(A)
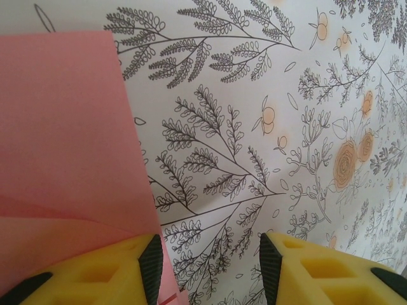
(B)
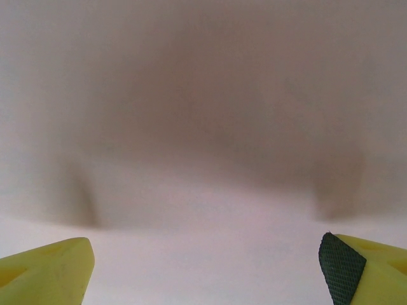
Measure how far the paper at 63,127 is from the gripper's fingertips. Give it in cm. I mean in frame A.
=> roughly 6.4 cm
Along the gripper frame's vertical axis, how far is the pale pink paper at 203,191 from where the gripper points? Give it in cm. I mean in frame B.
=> Target offset 1.6 cm up.
